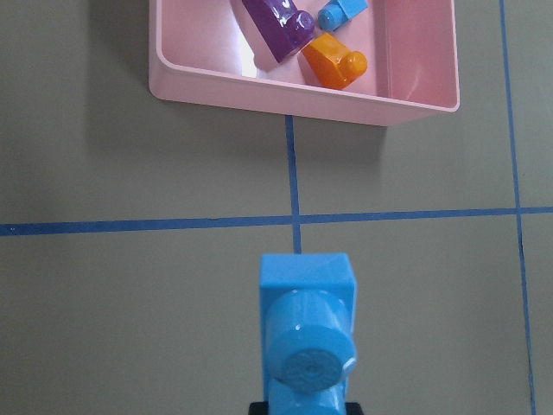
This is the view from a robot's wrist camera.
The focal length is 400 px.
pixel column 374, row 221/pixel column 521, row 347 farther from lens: Pixel column 521, row 347.
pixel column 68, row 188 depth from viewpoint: 358 millimeters.
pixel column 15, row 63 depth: 348 millimeters.
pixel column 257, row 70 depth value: 446 millimeters.
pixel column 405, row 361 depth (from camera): 509 millimeters.
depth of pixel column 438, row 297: 540 millimeters.
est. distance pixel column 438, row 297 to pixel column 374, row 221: 145 millimeters.
